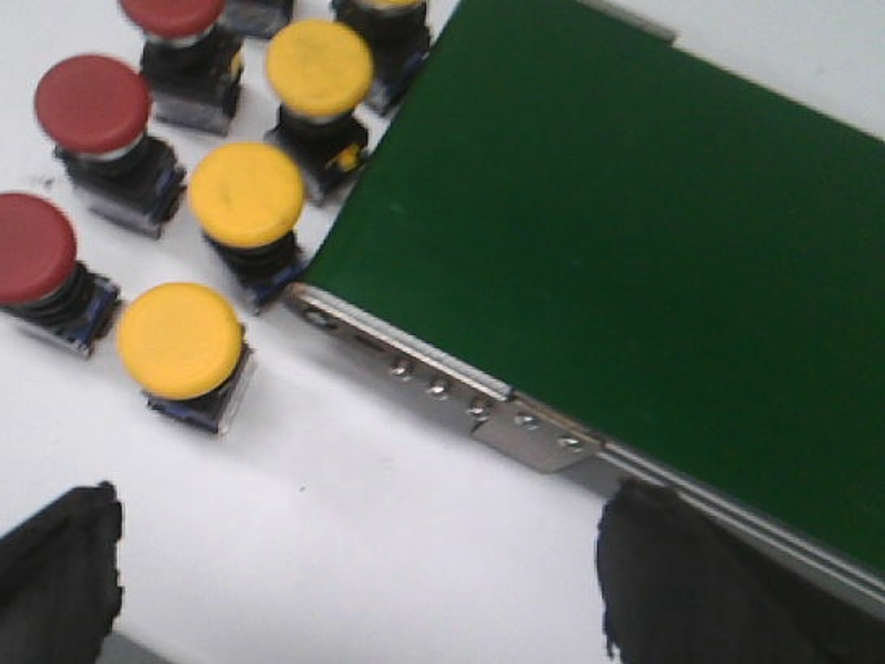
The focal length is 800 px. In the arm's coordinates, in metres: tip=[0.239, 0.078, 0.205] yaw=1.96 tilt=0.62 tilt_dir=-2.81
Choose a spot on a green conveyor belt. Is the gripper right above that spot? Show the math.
Green conveyor belt: at (633, 235)
Spot straight below the gripper: (325, 575)
Gap right in the image ≈ 0.099 m
Gap up in the image ≈ 0.115 m
Image right, in the arm's axes = (cos(yaw), sin(yaw)) = (cos(1.96), sin(1.96)) = (-0.379, 0.925)
Image up, in the arm's axes = (-sin(yaw), cos(yaw)) = (-0.925, -0.379)
Move = gap right × image right + gap up × image up = 0.099 × (-0.379, 0.925) + 0.115 × (-0.925, -0.379) = (-0.144, 0.048) m
New position = tip + move = (0.239, 0.078) + (-0.144, 0.048) = (0.095, 0.126) m
Length of the move = √((-0.144)² + 0.048²) = 0.152 m
Lined up (within 0.02 m)? 0.152 ≥ 0.02, so no
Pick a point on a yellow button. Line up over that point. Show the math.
Yellow button: at (181, 329)
Spot straight below the gripper: (325, 575)
Gap right in the image ≈ -0.049 m
Gap up in the image ≈ 0.072 m
Image right, in the arm's axes = (cos(yaw), sin(yaw)) = (cos(1.96), sin(1.96)) = (-0.379, 0.925)
Image up, in the arm's axes = (-sin(yaw), cos(yaw)) = (-0.925, -0.379)
Move = gap right × image right + gap up × image up = -0.049 × (-0.379, 0.925) + 0.072 × (-0.925, -0.379) = (-0.048, -0.073) m
New position = tip + move = (0.239, 0.078) + (-0.048, -0.073) = (0.191, 0.005) m
Length of the move = √((-0.048)² + (-0.073)²) = 0.087 m
Already lined up (within 0.02 m)? 0.087 ≥ 0.02, so no
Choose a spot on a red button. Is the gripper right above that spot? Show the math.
Red button: at (12, 244)
Spot straight below the gripper: (325, 575)
Gap right in the image ≈ -0.104 m
Gap up in the image ≈ 0.099 m
Image right, in the arm's axes = (cos(yaw), sin(yaw)) = (cos(1.96), sin(1.96)) = (-0.379, 0.925)
Image up, in the arm's axes = (-sin(yaw), cos(yaw)) = (-0.925, -0.379)
Move = gap right × image right + gap up × image up = -0.104 × (-0.379, 0.925) + 0.099 × (-0.925, -0.379) = (-0.052, -0.134) m
New position = tip + move = (0.239, 0.078) + (-0.052, -0.134) = (0.187, -0.056) m
Length of the move = √((-0.052)² + (-0.134)²) = 0.144 m
Lined up (within 0.02 m)? 0.144 ≥ 0.02, so no
